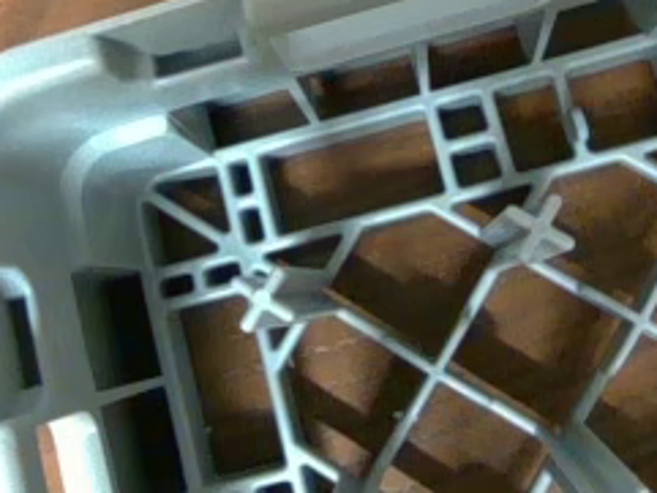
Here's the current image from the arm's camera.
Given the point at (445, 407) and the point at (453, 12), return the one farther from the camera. The point at (445, 407)
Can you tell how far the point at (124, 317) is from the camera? 23.6 cm
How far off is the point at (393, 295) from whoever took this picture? 25.0 cm
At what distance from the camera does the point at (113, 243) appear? 22.7 cm
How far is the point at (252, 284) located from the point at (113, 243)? 3.9 cm
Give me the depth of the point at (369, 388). 25.1 cm
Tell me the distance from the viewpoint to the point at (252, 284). 24.2 cm
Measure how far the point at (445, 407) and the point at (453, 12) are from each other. 11.4 cm
